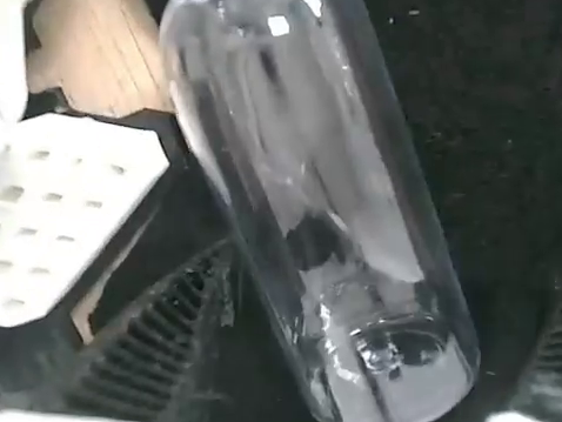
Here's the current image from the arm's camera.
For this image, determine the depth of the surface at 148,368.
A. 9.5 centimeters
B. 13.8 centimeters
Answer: A
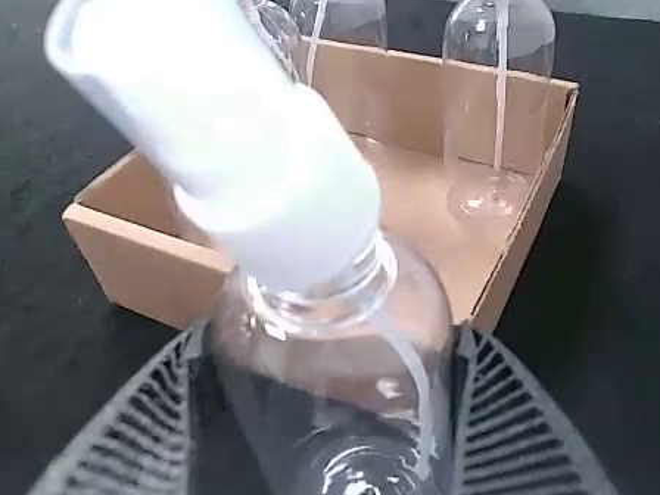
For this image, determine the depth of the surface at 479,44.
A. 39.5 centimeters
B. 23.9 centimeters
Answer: B
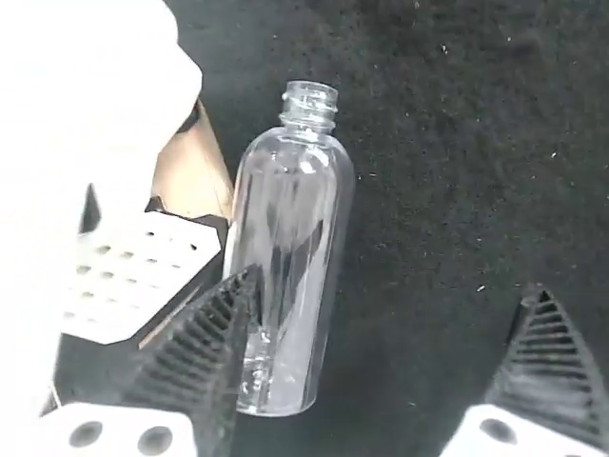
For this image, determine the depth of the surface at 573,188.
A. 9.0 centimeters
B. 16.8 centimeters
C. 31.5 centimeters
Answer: B
